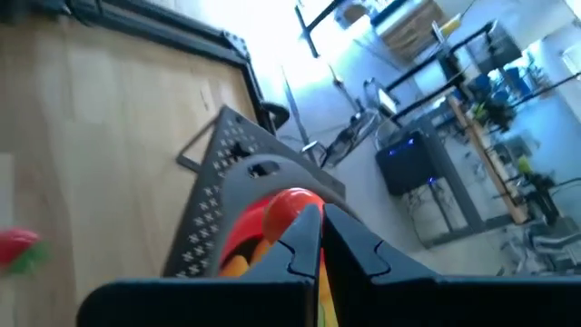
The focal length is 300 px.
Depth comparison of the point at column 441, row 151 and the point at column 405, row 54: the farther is the point at column 405, row 54.
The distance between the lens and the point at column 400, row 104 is 3.9 m.
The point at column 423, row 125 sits 2.8 m from the camera.
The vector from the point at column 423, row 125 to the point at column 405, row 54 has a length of 2.6 m.
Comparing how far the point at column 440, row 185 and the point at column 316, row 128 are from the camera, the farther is the point at column 440, row 185.
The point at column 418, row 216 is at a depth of 2.8 m.
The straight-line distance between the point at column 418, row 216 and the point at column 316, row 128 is 1.3 m.
